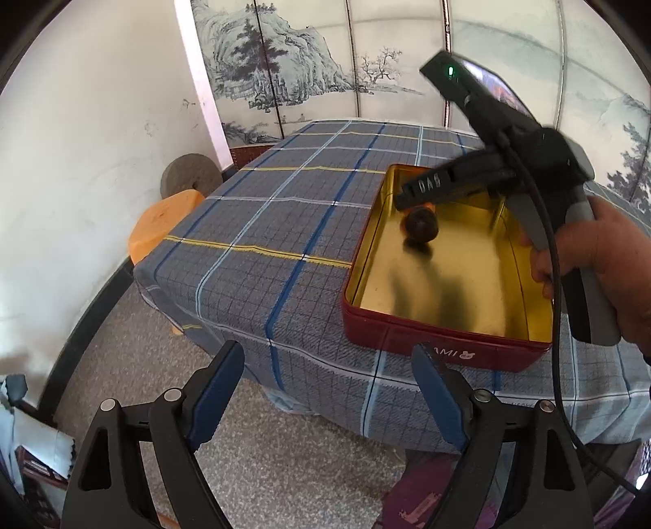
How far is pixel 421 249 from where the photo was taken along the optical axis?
10.34 inches

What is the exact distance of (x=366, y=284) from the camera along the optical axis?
0.785 ft

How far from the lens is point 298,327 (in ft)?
0.710

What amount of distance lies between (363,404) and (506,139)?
214 millimetres

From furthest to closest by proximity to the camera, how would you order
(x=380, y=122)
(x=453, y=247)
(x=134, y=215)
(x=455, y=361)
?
(x=134, y=215) → (x=380, y=122) → (x=453, y=247) → (x=455, y=361)

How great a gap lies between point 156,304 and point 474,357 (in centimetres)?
45.0

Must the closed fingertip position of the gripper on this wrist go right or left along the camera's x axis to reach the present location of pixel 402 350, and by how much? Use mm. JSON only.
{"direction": "right", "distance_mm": 60}

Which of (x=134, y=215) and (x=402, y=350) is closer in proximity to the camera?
(x=402, y=350)

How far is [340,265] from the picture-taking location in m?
0.260

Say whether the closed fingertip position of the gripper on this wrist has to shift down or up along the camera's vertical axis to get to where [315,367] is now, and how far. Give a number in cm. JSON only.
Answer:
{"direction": "down", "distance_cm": 4.6}

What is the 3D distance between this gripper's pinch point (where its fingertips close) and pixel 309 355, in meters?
0.087

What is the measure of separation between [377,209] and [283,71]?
1311 mm

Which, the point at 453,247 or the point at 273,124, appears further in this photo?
the point at 273,124

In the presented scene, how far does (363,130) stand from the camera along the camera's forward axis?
0.558 meters

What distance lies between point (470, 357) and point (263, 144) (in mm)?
1664

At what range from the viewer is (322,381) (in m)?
0.207

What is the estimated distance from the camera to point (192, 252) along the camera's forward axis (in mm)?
308

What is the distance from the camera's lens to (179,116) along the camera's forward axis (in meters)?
1.163

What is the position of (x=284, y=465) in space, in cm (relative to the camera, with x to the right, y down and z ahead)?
(-12.9, 58.3, 59.9)

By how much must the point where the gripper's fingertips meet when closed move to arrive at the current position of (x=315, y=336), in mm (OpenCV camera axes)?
(-9, 18, 79)

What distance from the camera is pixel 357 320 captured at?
0.553ft

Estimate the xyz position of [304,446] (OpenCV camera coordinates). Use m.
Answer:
(-0.068, 0.527, 0.639)

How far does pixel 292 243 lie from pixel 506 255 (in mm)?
260

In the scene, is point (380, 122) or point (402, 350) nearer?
point (402, 350)

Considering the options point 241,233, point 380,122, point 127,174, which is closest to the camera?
point 241,233

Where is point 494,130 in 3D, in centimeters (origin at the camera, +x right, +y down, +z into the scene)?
(9.2, -8.0, 9.7)

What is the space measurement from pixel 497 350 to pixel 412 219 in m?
0.165
